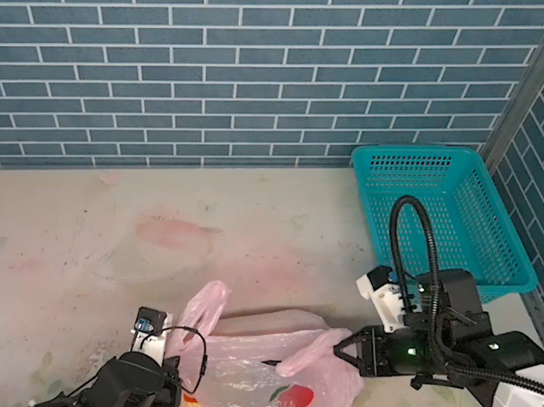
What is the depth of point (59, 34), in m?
1.019
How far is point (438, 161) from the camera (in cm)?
115.7
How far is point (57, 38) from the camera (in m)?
1.026
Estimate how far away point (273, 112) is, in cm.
115.4
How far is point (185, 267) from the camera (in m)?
1.073
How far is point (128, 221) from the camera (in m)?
1.154
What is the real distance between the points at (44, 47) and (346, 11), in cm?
55.7
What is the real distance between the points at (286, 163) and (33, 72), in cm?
57.9
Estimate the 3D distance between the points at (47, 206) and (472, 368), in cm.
87.4
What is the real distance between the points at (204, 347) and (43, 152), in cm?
73.6
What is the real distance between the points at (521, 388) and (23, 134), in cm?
102.8
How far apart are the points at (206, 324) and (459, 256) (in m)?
0.597
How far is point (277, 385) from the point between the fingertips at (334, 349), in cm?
10.6
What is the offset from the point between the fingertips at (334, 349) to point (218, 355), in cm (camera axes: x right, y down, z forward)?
-17.1, 0.7, -0.7
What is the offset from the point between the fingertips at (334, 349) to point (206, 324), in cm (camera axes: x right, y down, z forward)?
-18.7, -4.3, -3.6
